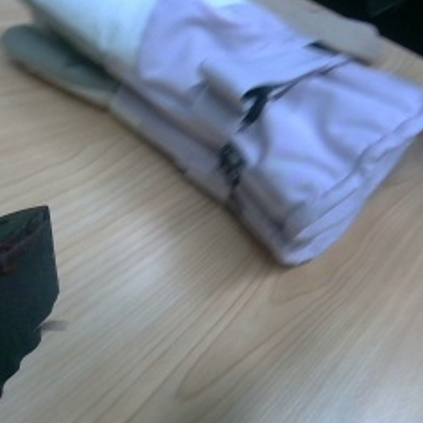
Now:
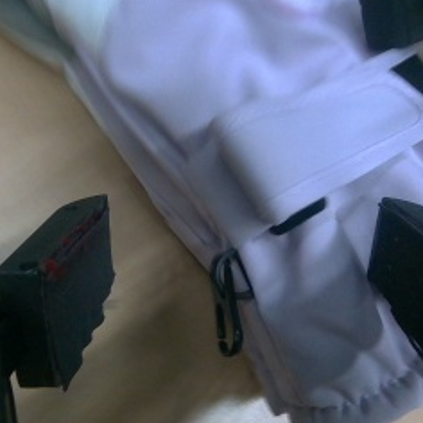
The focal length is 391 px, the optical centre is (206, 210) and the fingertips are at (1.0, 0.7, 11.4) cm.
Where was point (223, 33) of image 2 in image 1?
[198, 42]
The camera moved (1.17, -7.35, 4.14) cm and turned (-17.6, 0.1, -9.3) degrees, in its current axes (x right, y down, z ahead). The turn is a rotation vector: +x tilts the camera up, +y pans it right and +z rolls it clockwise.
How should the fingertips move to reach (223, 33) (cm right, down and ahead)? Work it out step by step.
Match in image 1: (198, 42)
Lens distortion: small
Without the rotation = (198, 42) rotated by (17.6, -0.1, 9.3) degrees = (240, -126)
Parallax in y = -126 − 33 = -159 px
Pixels from centre = -126 − 210 = -336 px
Depth = (focal length × move down − pixels from centre × move ahead) / parallax = (391 × (-7.35) − (-336) × 4.14) / (-159) = (-2873.85 − (-1391.04)) / (-159) = -1482.81 / (-159) = 9.3 cm
Right of the camera = (x − centre x) × depth / focal length = (223 − 206) × 9.3 / 391 = 0.4 cm
Down from the camera = (y − centre y) × depth / focal length = (33 − 210) × 9.3 / 391 = -4.2 cm
Offset = (right, down, depth) − fingertips = (0.4, -4.2, 9.3) − (1.0, 0.7, 11.4) = (-0.6, -4.9, -2.1) cm
Would the fingertips close on that exact spot? no
